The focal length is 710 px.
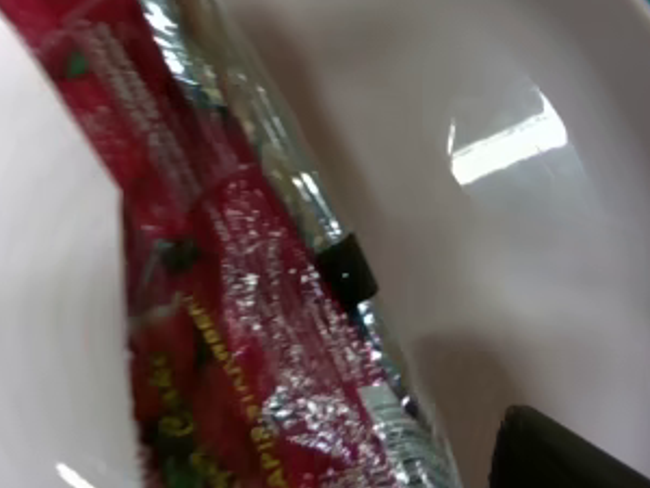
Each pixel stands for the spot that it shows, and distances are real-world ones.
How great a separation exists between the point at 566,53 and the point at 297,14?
47mm

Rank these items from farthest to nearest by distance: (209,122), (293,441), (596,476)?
(293,441)
(209,122)
(596,476)

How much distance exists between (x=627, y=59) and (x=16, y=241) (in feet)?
0.381

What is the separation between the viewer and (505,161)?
0.425ft

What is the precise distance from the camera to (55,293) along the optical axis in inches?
5.49

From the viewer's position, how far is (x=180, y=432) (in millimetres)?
123

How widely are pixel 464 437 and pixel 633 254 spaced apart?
0.046 meters

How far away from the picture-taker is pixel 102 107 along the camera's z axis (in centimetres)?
9.7

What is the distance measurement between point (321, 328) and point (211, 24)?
5.2cm

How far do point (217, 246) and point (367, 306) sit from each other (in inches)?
1.01

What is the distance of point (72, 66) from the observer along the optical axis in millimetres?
92

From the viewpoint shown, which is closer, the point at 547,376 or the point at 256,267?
the point at 256,267

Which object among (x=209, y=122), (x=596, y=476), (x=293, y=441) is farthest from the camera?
(x=293, y=441)

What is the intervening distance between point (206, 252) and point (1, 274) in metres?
0.054

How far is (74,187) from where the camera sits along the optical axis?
13.5 cm

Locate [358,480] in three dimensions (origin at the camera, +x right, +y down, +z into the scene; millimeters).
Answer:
(5, 41, 128)

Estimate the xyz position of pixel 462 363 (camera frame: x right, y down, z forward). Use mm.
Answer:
(25, 22, 139)

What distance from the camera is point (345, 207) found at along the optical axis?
13.6cm

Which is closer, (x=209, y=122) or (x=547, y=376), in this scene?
(x=209, y=122)

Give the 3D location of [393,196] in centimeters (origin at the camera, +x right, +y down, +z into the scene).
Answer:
(1.2, -0.9, 13.5)

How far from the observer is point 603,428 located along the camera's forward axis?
0.439 feet

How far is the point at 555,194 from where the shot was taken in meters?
0.129

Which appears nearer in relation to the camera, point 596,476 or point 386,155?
point 596,476
